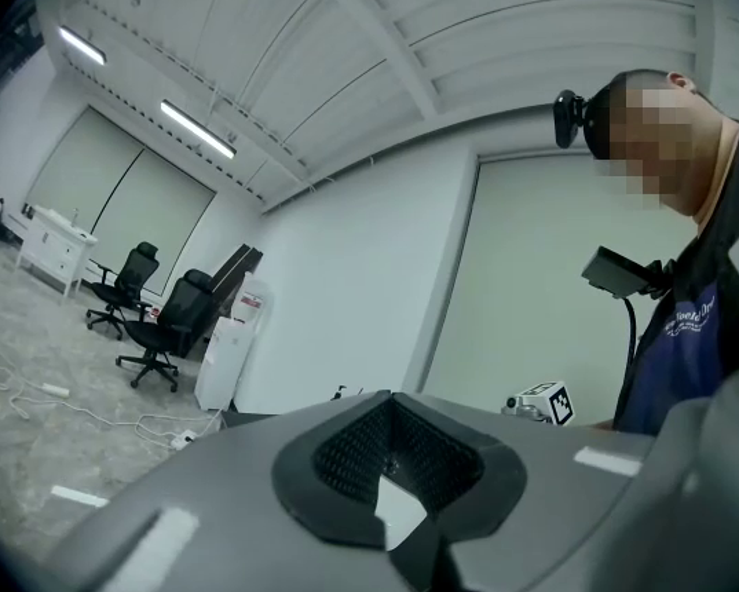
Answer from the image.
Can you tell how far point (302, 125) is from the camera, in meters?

I'd estimate 1.765 m.

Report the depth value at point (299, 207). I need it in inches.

Roughly 102.7 in.

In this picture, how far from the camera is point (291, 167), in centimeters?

I'd say 229.2 cm.

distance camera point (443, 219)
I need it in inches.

About 39.0 in.

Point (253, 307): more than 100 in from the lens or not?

No

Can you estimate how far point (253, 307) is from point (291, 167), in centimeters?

Straight line: 176.8 cm.

